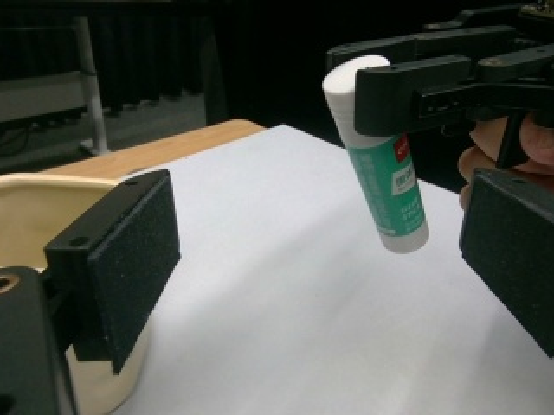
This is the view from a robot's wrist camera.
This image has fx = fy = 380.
Query: depth of the spot at pixel x=172, y=132
Answer in centimeters.
Result: 215.4 centimeters or so.
Query: distance camera the spot at pixel x=295, y=287
Answer in centimeters.
Result: The depth is 30.7 centimeters.
Query: Need depth of the spot at pixel x=125, y=92 from the camera. Answer in centimeters.
Result: Approximately 231.3 centimeters.
Query: What's the depth of the spot at pixel x=118, y=194 in this frame? Answer in centimeters.
Result: Somewhere near 9.1 centimeters.
Query: Please tell me the depth of the spot at pixel x=314, y=203 as seen from the camera. Answer in centimeters.
Result: Roughly 42.1 centimeters.
Query: closer to camera: the spot at pixel x=12, y=49 or the spot at pixel x=523, y=381?
Result: The spot at pixel x=523, y=381.
Query: Quick check: how far is the spot at pixel x=125, y=92 from the spot at pixel x=523, y=381? Answer in centimeters.
Result: 247.2 centimeters
